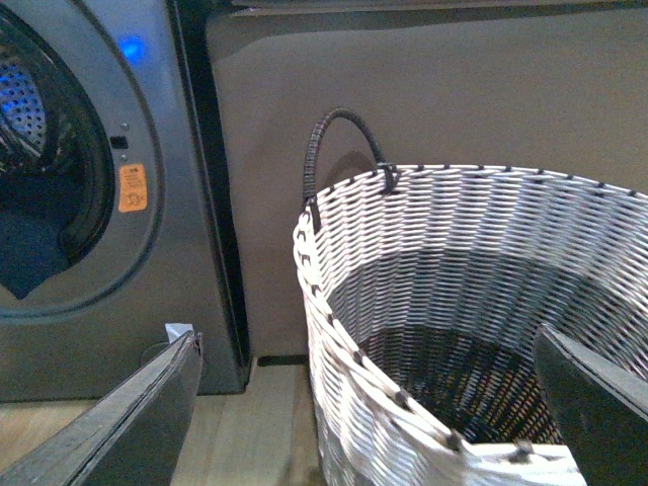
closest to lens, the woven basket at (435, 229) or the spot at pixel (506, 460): The spot at pixel (506, 460).
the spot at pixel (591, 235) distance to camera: 41.3 centimetres.
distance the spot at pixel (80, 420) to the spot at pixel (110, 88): 38.1 centimetres.
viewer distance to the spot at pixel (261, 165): 41.9 centimetres.
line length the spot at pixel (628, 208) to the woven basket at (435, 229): 17.7 centimetres.
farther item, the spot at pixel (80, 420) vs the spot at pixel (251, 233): The spot at pixel (251, 233).
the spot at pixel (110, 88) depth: 36.9 centimetres.
